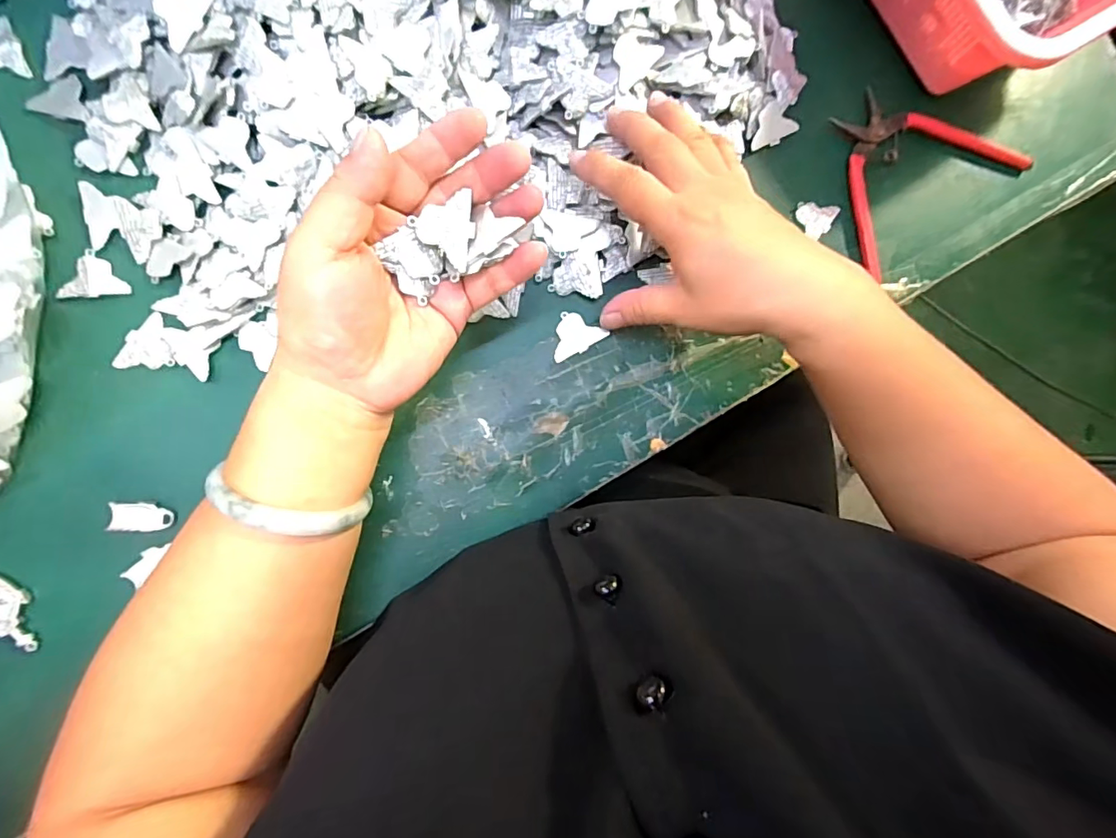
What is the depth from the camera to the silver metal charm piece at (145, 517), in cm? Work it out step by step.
Edge pixels: (110, 516), (175, 518)
Actual size across the view: about 3.5 cm
Apparent size = sqrt((175 - 110)^2 + (518 - 516)^2) = 65 px
Focal length: about 510 px
Depth = focal length * actual size / apparent size = 510 * 3.5 / 65 = 27.5 cm
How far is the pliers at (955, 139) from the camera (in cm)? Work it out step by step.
Edge pixels: (872, 276), (1027, 155)
Actual size across the view: about 13.5 cm
Apparent size = sqrt((1027 - 872)^2 + (276 - 155)^2) = 197 px
Depth = focal length * actual size / apparent size = 510 * 13.5 / 197 = 34.9 cm
